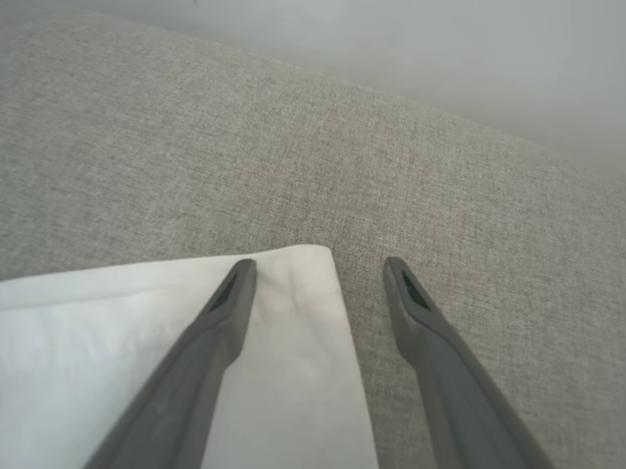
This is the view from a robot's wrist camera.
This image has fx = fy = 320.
By my estimate, pixel (353, 24) is 0.28 metres from the camera.
A straight line from pixel (622, 41) to pixel (492, 69) would be 0.09 metres long.
Pixel (624, 84) appears at a camera distance of 0.24 metres.
By my estimate, pixel (565, 51) is 0.24 metres from the camera.
Pixel (374, 46) appears at a camera distance of 0.29 metres.
Pixel (353, 24) and pixel (624, 84) sit about 0.23 metres from each other.
The distance between the camera and pixel (492, 69) comes out to 0.27 metres.
The direct distance between pixel (374, 46) and pixel (408, 27) works out to 0.03 metres.
